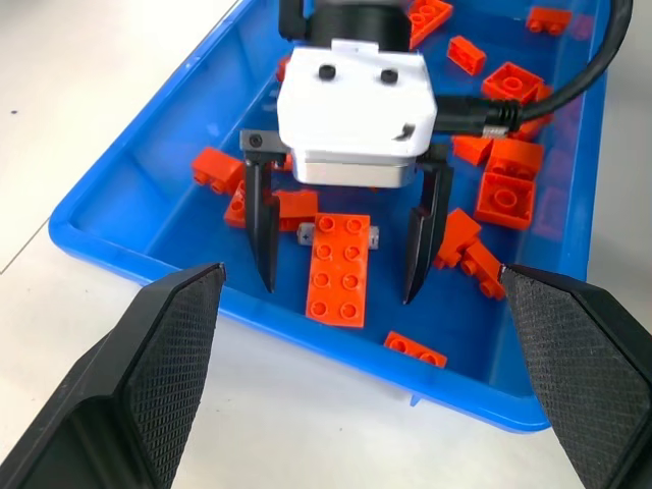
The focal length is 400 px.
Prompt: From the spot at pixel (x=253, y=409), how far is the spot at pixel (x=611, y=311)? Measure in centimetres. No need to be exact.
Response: 17 cm

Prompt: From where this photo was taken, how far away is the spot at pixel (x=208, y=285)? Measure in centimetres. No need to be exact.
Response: 9 cm

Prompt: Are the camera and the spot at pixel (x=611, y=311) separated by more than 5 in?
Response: No

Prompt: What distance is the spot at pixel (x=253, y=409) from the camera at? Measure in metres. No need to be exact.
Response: 0.19 m

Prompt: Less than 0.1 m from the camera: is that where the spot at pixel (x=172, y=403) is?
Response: Yes

